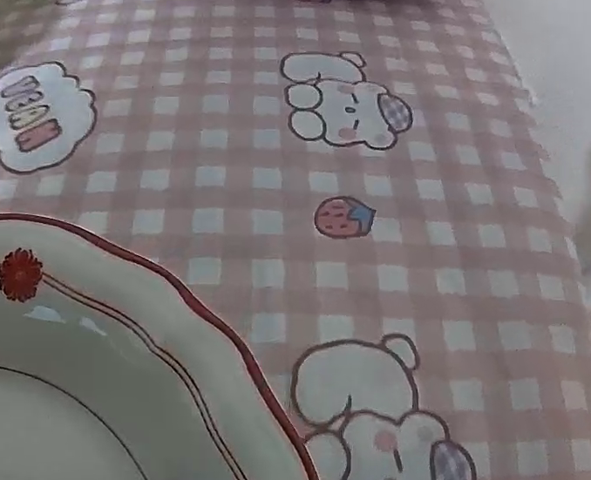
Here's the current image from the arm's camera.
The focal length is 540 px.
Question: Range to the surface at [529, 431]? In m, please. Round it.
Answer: 0.17m

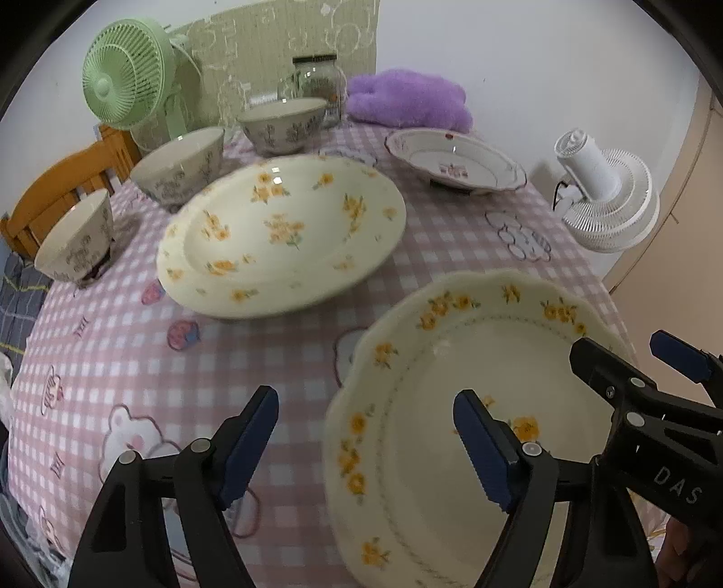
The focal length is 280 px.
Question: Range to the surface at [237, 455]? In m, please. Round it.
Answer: 0.07m

